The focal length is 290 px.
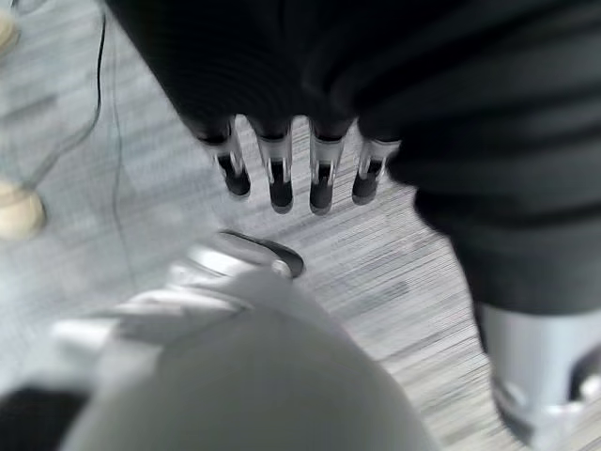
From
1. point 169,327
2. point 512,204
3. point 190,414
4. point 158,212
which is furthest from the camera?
point 158,212

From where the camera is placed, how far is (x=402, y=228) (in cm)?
65.6

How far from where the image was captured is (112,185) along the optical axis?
604 millimetres

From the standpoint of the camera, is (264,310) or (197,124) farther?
(264,310)

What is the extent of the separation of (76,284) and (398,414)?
0.662 metres

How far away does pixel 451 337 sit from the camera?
0.652 m

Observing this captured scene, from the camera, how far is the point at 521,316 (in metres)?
0.061

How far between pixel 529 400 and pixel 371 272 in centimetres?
56.8

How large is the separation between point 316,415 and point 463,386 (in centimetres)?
66.1

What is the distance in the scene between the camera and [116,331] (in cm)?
17.3

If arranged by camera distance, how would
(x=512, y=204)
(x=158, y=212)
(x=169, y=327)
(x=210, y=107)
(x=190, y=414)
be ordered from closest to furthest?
(x=512, y=204) < (x=210, y=107) < (x=190, y=414) < (x=169, y=327) < (x=158, y=212)

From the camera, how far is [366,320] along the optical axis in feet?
2.096

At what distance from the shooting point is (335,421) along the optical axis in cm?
13.6

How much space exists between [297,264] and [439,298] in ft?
1.069

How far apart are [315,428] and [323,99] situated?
5.17 inches

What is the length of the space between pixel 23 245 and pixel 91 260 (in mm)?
137

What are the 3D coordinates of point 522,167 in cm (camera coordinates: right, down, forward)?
(3.7, -1.3, 5.0)

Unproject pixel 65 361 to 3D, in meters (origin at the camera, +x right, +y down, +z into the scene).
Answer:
(-0.128, 0.063, 0.156)

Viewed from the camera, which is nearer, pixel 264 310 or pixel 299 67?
pixel 299 67

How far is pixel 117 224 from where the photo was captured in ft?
1.969

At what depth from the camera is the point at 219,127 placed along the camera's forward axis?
0.102m

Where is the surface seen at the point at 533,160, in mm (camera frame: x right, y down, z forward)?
(37, -14, 49)

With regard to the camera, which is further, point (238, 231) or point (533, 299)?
point (238, 231)
